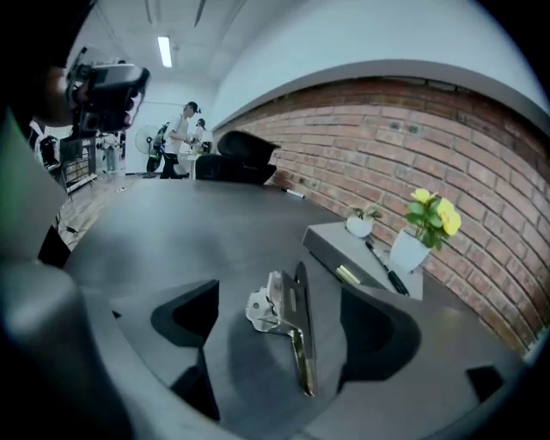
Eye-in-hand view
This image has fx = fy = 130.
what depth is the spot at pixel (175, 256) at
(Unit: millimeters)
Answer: 168
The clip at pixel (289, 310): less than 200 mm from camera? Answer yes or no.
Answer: Yes
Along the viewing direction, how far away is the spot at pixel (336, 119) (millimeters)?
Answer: 510
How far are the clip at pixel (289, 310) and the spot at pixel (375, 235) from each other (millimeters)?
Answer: 489
